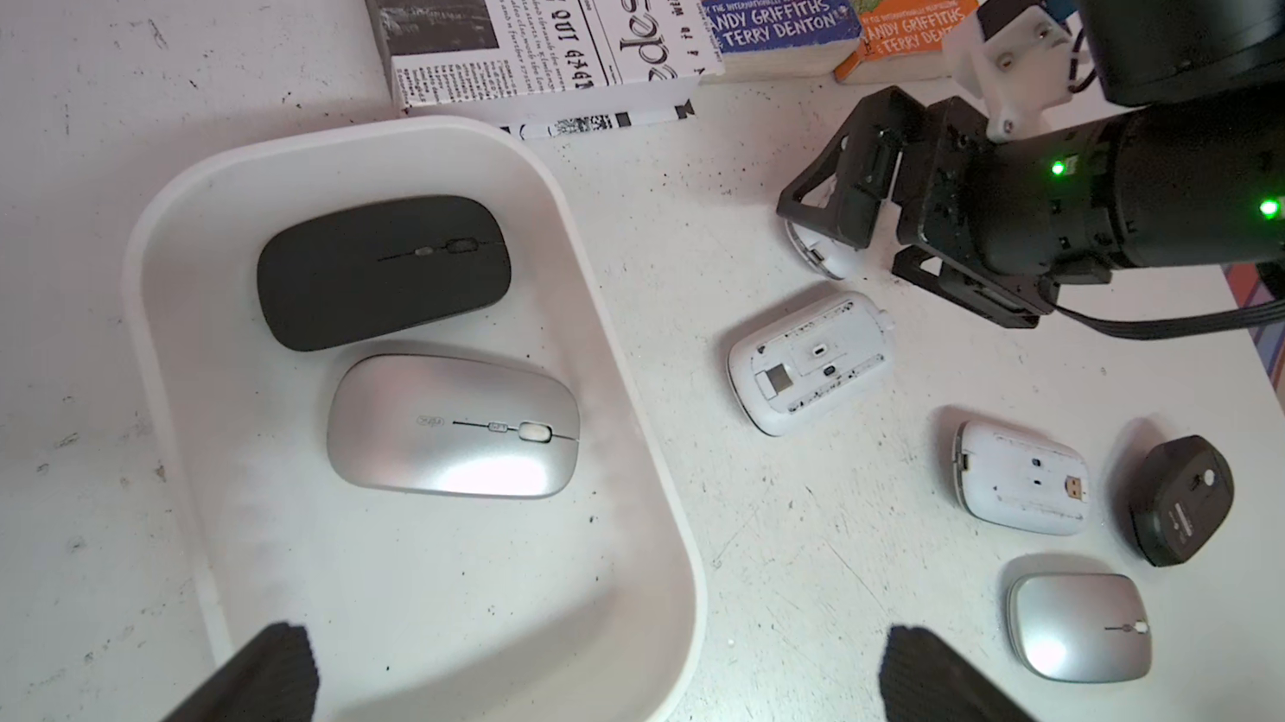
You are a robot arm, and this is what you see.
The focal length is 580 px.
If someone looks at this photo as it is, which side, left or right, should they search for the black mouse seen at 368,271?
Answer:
Left.
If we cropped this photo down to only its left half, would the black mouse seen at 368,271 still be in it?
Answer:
Yes.
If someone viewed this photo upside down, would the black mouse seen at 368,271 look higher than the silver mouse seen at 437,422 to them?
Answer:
No.
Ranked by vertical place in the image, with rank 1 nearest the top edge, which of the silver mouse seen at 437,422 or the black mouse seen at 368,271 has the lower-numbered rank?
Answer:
The black mouse.
